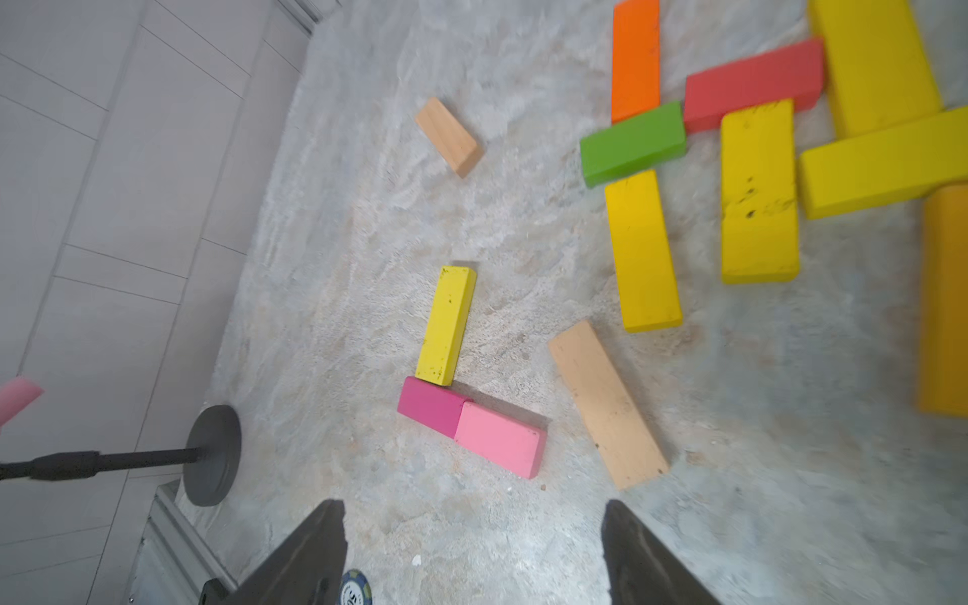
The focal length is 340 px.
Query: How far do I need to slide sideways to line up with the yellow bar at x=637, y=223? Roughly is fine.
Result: 4 in right
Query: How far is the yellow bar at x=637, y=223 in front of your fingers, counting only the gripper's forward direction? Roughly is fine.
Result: About 6 in
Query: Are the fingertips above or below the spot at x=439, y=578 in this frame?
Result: Above
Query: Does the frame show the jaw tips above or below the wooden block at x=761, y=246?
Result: Below
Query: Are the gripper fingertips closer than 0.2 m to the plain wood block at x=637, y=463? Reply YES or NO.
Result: YES
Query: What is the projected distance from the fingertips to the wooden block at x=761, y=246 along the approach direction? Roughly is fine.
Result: About 4 in
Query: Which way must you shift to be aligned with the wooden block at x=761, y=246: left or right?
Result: Right
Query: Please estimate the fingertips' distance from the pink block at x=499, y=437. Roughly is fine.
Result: About 5 in
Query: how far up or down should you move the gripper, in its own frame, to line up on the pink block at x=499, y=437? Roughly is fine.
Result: 3 in down
